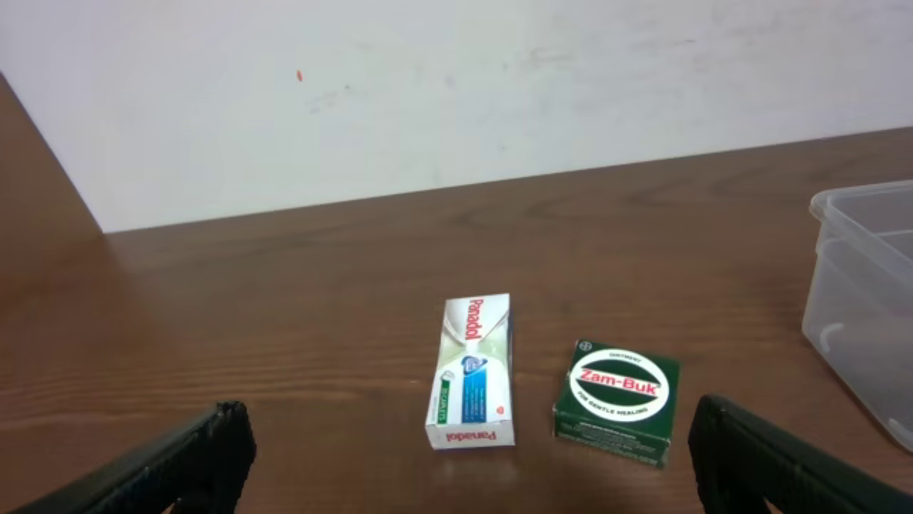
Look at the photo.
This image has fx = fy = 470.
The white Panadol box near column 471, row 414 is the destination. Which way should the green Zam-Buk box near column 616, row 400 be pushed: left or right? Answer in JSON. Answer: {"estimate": "left"}
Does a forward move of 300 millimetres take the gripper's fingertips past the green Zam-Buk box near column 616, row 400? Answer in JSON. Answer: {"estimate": true}
